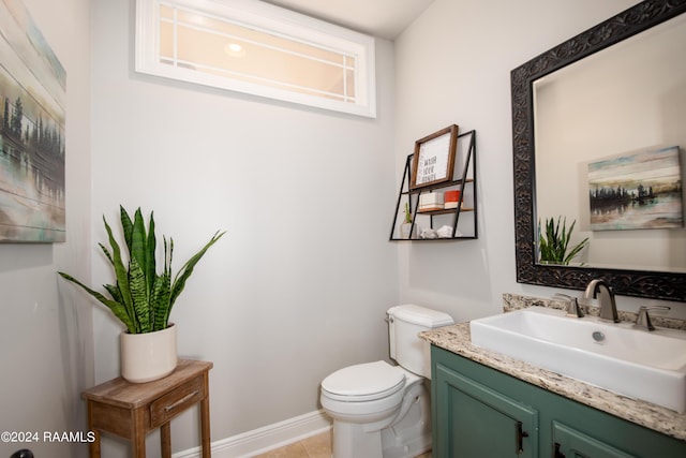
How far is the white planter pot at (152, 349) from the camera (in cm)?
127.6
